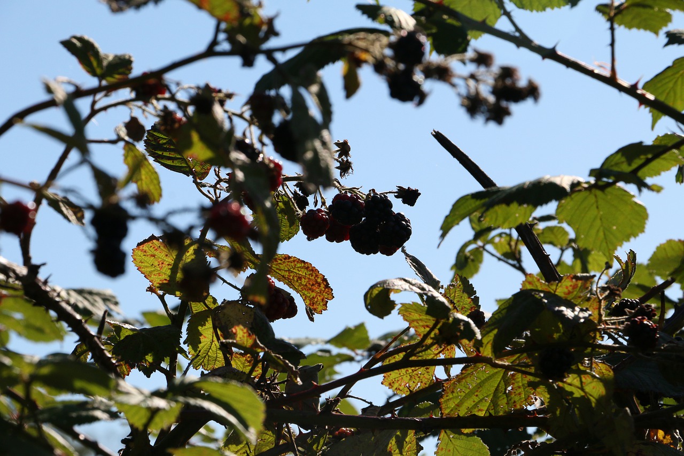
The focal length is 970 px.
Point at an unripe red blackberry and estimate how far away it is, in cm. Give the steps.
Pixel: (228, 221)
Edges: (209, 209), (248, 233)
Span in pixels = √((248 − 209)² + (233 − 209)²) = 46 px
True span ≈ 1.6 cm
Distance from the camera = focal length × true span ÷ span in pixels = 970 × 1.6 ÷ 46 = 33.7 cm
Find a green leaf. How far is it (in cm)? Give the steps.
Pixel: (510, 202)
Edges: (442, 222), (581, 180)
Span in pixels = √((581 − 442)² + (222 − 180)²) = 145 px
True span ≈ 6.3 cm
Distance from the camera = focal length × true span ÷ span in pixels = 970 × 6.3 ÷ 145 = 42.1 cm
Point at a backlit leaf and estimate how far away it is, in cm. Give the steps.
Pixel: (603, 217)
Edges: (556, 214), (645, 221)
Span in pixels = √((645 − 556)² + (221 − 214)²) = 89 px
True span ≈ 4.1 cm
Distance from the camera = focal length × true span ÷ span in pixels = 970 × 4.1 ÷ 89 = 44.7 cm
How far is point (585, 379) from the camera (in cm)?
44.0
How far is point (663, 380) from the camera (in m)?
0.460
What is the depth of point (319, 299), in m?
0.537
